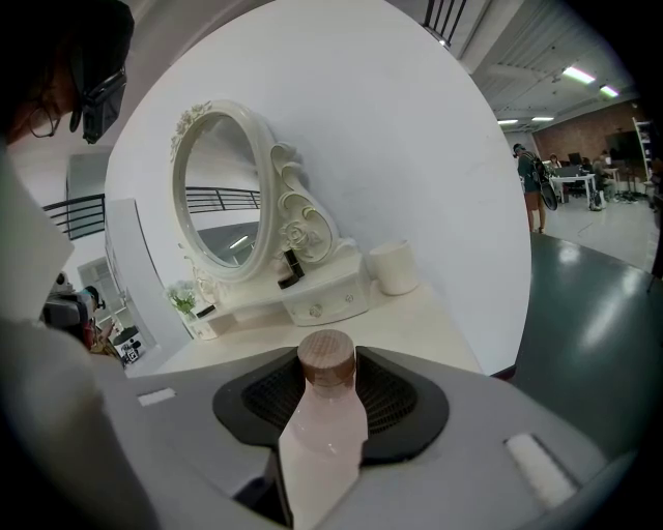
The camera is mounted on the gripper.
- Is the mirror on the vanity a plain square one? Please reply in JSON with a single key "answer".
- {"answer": "no"}
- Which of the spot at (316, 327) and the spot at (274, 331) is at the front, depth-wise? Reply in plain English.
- The nearer to the camera, of the spot at (316, 327) and the spot at (274, 331), is the spot at (316, 327).
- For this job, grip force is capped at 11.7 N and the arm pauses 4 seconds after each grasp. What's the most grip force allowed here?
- 11.7 N
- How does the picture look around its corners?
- Dark, with fisheye distortion
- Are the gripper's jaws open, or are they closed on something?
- Closed on a bottle
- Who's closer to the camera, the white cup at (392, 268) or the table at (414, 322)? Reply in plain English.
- In this photo, of the white cup at (392, 268) and the table at (414, 322), the one closer to the camera is the table.
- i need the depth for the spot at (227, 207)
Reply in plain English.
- The spot at (227, 207) lies at roughly 3.653 m from the camera.
